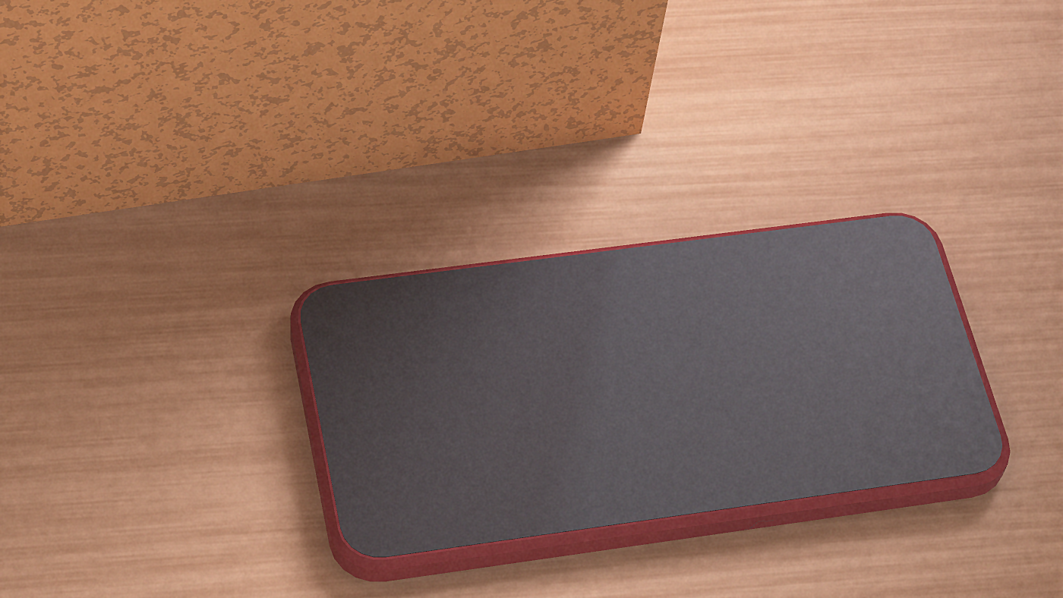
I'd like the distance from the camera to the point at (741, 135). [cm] ~63.1 cm
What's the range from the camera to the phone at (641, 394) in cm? ~58.2 cm
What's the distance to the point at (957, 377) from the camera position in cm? ~59.1 cm
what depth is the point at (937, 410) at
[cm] ~58.6 cm
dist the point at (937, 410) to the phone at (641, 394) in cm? ~6.2 cm
